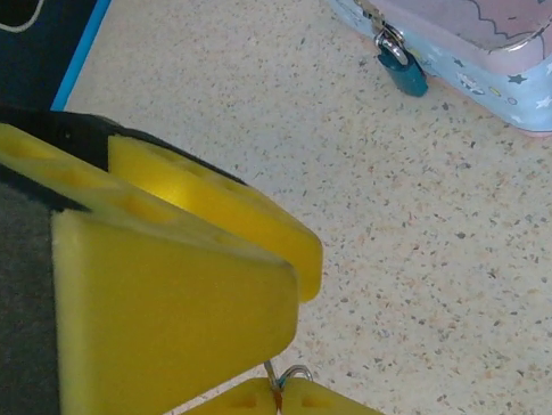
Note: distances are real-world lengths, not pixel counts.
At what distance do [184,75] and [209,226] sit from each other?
1.258 ft

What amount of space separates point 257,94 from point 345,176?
11.9cm

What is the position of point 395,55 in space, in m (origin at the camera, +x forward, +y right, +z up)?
(0.235, 0.062, 0.078)

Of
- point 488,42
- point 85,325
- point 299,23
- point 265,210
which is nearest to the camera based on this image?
point 85,325

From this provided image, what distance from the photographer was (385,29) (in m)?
0.23

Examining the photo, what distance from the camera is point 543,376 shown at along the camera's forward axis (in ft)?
0.58

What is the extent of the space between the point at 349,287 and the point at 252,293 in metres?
0.18

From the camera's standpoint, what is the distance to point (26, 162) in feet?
0.24

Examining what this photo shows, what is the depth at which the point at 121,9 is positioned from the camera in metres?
0.58

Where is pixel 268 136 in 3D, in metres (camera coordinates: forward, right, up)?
(0.330, -0.006, 0.052)

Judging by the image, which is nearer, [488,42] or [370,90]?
[488,42]

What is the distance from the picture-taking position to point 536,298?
189 mm

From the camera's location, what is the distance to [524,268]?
0.20m

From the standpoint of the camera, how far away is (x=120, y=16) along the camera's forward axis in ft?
1.91

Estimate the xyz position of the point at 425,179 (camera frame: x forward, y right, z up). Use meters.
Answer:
(0.241, 0.080, 0.015)

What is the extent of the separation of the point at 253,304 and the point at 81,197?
0.03 metres

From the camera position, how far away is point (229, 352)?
0.07 metres

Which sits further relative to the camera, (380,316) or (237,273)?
(380,316)

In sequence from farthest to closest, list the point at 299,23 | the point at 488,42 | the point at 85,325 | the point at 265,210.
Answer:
the point at 299,23
the point at 488,42
the point at 265,210
the point at 85,325

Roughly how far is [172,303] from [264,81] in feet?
1.02

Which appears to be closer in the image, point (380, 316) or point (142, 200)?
point (142, 200)

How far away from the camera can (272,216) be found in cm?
10.6

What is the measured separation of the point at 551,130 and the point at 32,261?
0.720 feet
